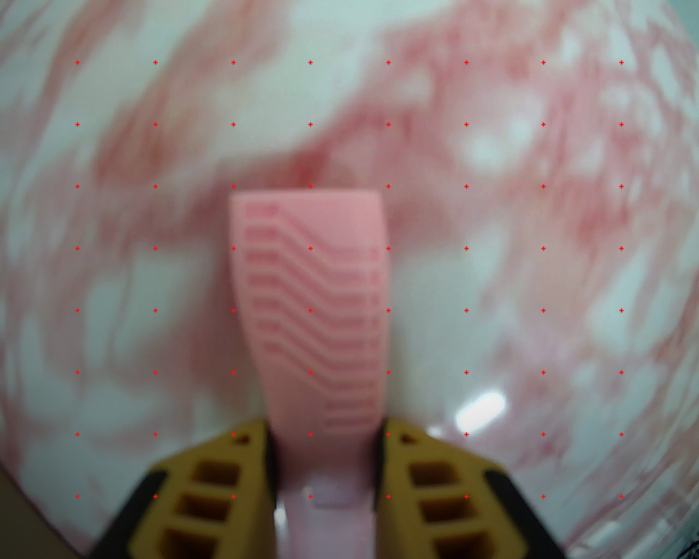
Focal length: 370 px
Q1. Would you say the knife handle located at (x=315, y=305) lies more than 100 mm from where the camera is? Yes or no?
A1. No.

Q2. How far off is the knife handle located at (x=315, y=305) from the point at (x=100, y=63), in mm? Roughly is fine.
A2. Somewhere around 104 mm.

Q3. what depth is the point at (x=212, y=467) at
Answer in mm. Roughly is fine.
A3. I'd estimate 69 mm.

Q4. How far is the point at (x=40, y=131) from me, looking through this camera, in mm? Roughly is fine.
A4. It's about 88 mm away.

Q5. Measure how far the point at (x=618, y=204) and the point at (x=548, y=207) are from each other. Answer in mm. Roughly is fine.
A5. About 34 mm.

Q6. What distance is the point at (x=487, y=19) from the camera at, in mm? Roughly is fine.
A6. About 84 mm from the camera.

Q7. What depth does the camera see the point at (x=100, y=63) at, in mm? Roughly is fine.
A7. Estimated at 86 mm.

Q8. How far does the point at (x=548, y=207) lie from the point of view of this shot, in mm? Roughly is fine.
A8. Roughly 90 mm.

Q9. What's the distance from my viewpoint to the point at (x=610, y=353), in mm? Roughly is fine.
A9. It's 94 mm away.

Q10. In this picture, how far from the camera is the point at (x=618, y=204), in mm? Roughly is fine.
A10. That's 89 mm.

